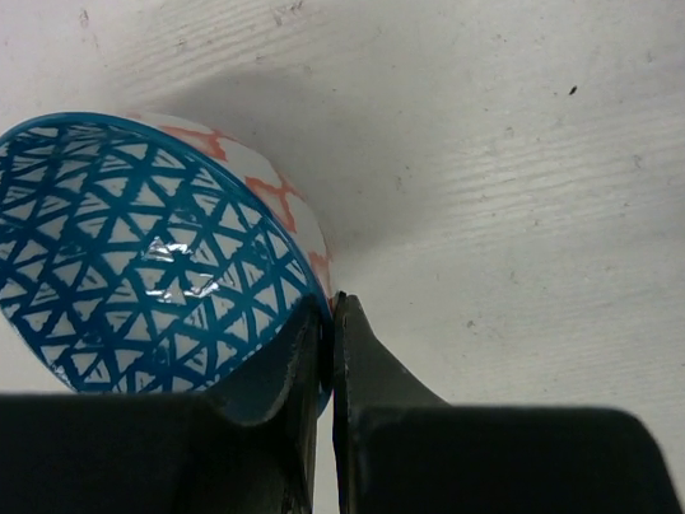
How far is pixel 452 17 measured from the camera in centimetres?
15.2

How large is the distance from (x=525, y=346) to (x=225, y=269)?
123 mm

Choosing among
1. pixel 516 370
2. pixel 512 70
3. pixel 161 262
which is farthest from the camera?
pixel 516 370

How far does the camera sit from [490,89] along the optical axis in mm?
160

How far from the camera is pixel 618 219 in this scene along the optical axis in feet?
0.568

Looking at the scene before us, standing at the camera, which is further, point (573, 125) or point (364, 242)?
point (364, 242)

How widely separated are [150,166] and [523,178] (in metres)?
0.127

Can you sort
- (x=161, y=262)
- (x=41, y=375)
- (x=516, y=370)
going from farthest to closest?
1. (x=41, y=375)
2. (x=516, y=370)
3. (x=161, y=262)

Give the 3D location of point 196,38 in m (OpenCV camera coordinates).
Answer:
(-0.049, -0.074, 0.166)

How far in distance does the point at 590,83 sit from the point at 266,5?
0.107 meters

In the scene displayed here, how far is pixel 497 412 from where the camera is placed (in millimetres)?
34

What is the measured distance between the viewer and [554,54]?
0.500ft

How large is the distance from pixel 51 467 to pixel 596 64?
0.564 feet

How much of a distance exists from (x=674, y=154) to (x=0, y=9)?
0.773 ft

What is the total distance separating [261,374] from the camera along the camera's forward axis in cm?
8.8

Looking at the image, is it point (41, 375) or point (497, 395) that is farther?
point (41, 375)

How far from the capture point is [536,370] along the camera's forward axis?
0.207m

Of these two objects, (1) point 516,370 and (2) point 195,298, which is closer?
(2) point 195,298

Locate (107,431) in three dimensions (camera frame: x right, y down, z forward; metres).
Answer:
(-0.016, 0.012, 0.035)

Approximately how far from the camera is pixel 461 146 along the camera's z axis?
0.170m

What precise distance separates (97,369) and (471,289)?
140mm

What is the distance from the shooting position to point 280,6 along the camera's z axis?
0.518 ft

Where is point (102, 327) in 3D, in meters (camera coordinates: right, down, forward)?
(-0.085, 0.025, 0.178)
